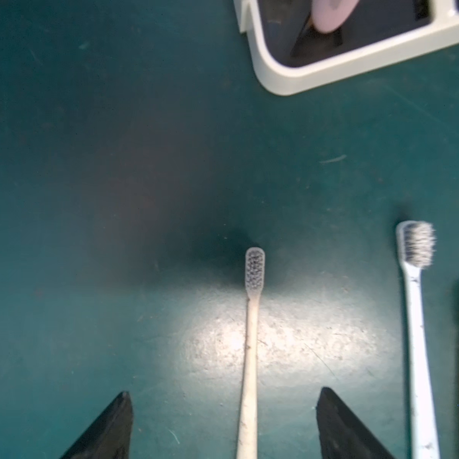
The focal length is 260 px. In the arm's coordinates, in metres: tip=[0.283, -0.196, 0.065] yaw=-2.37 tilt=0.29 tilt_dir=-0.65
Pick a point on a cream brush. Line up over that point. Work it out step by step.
Cream brush: at (252, 337)
Where the gripper would land: (227, 324)
Gap right in the image: about 0.014 m
Gap up in the image: about -0.006 m
Image right, in the arm's axes = (cos(yaw), sin(yaw)) = (cos(-2.37), sin(-2.37)) = (-0.717, -0.697)
Image up, in the arm's axes = (-sin(yaw), cos(yaw)) = (0.697, -0.717)
Move = gap right * image right + gap up * image up = 0.014 * (-0.717, -0.697) + (-0.006) * (0.697, -0.717) = (-0.014, -0.005) m
Target = tip + move = (0.283, -0.196) + (-0.014, -0.005) = (0.269, -0.201) m
Distance to move = sqrt((-0.014)^2 + (-0.005)^2) = 0.015 m
Lined up before the move (within 0.02 m)? 0.015 < 0.02, so yes
